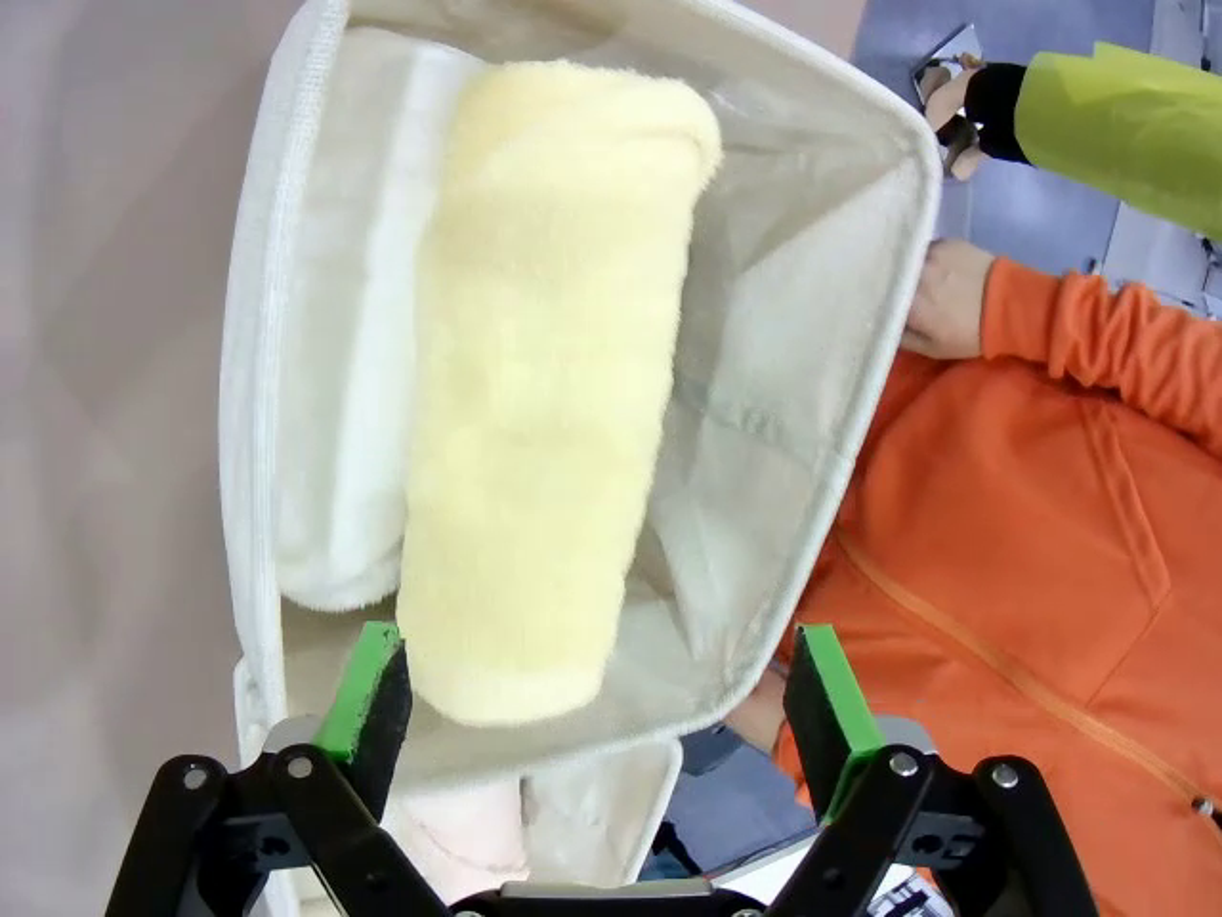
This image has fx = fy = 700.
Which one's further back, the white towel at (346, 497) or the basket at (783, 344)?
The basket
